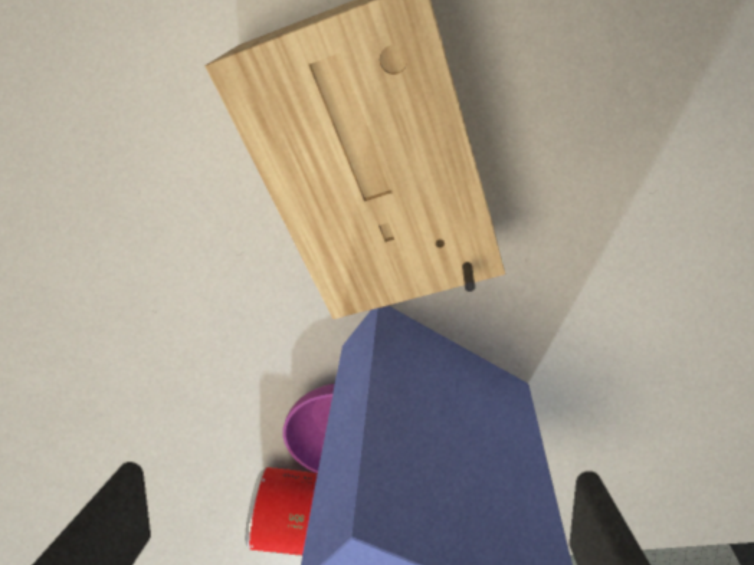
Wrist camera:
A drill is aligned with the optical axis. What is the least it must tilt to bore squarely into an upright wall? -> Approx. 57 degrees
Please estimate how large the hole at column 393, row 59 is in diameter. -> Approx. 1.4 centimetres
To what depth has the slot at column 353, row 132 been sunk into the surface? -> Approx. 0.5 centimetres
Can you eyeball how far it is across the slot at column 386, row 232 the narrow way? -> Approx. 0.6 centimetres
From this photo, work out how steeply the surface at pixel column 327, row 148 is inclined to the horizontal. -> Approx. 0 degrees
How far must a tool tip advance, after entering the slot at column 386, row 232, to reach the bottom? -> Approx. 0.5 centimetres
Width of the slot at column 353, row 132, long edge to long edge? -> Approx. 1.8 centimetres
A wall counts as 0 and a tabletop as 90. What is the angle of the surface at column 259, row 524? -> Approx. 55 degrees
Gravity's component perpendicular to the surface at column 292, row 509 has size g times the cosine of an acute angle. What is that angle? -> Approx. 59 degrees
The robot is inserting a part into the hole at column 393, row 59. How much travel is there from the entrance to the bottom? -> Approx. 0.4 centimetres
